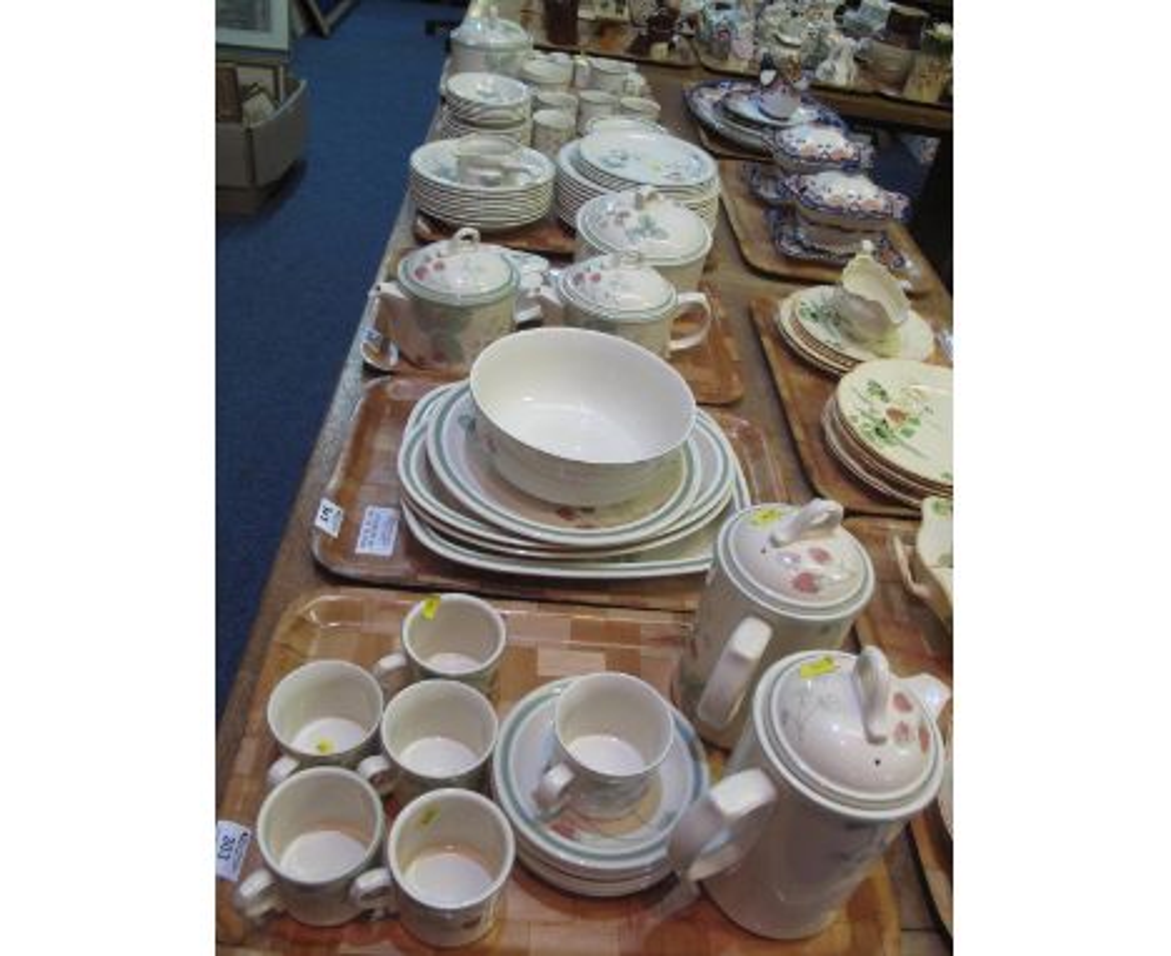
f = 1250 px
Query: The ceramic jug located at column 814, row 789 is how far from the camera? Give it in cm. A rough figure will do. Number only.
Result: 84
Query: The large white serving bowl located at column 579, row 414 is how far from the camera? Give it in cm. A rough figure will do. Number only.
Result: 130
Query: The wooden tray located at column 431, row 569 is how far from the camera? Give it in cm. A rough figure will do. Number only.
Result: 116
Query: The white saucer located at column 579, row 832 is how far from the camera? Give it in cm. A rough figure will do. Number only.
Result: 95
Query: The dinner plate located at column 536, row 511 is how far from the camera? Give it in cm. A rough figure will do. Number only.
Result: 117
